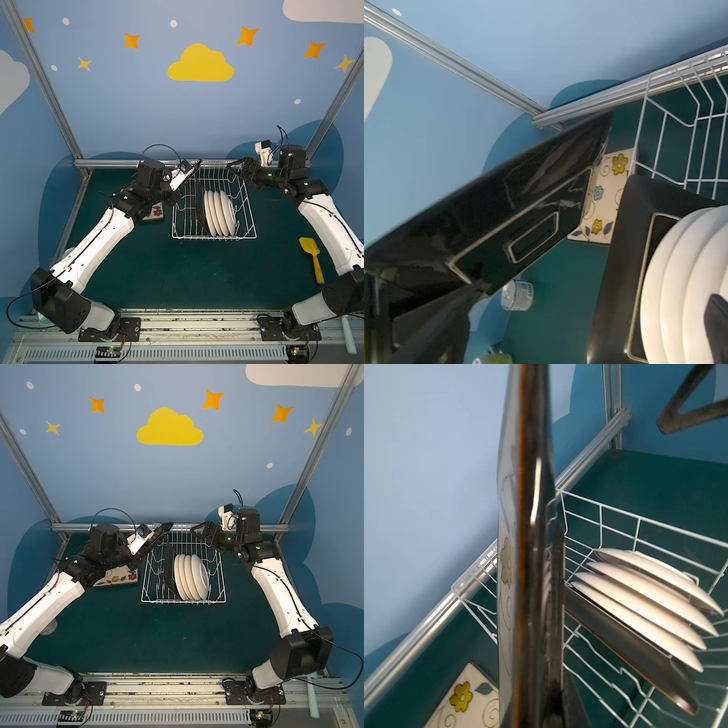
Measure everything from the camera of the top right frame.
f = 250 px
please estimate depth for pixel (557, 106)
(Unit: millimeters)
844 mm.
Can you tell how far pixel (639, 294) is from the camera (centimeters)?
25.1 cm.
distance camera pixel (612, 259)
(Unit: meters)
0.262 m.
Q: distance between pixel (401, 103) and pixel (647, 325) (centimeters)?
75.2 cm.
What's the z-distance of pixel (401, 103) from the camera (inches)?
28.3 in.
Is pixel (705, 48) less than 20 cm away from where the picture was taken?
No.
